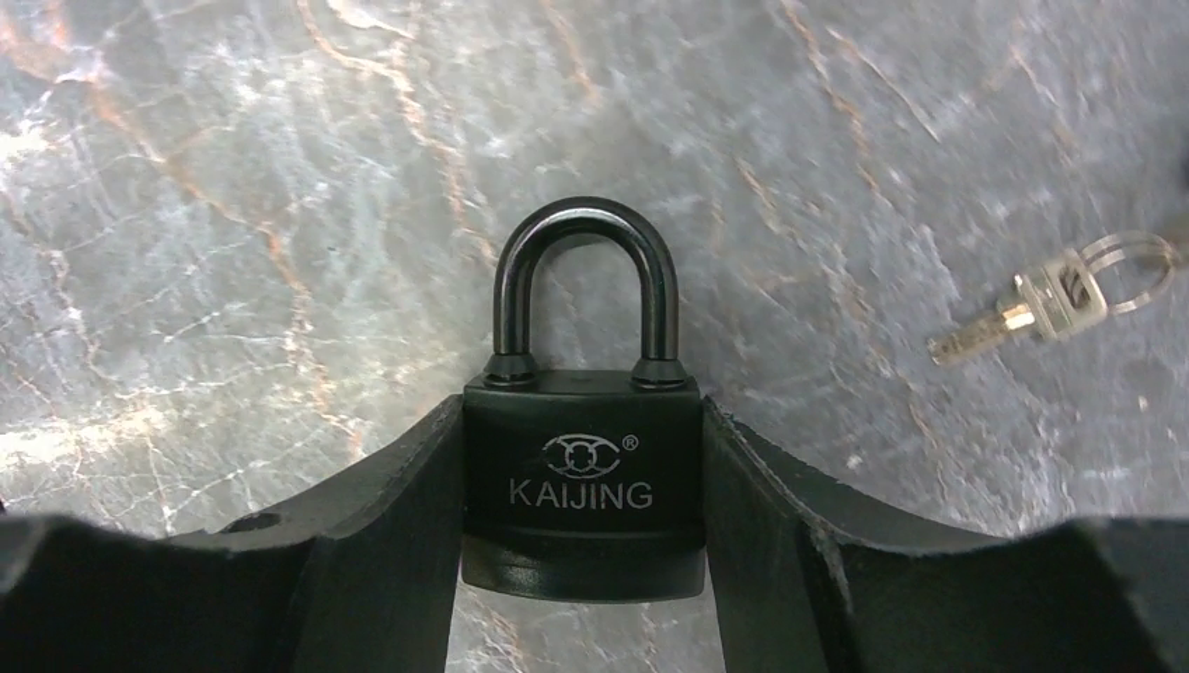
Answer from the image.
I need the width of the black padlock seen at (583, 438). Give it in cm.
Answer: 5.1 cm
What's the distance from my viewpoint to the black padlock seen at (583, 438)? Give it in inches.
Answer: 5.0 in
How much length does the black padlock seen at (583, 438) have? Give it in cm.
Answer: 8.9 cm
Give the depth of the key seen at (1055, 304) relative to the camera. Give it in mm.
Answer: 147 mm
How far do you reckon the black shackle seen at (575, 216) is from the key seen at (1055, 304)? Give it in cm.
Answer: 11.9 cm
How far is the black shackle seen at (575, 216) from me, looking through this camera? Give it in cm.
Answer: 13.7 cm
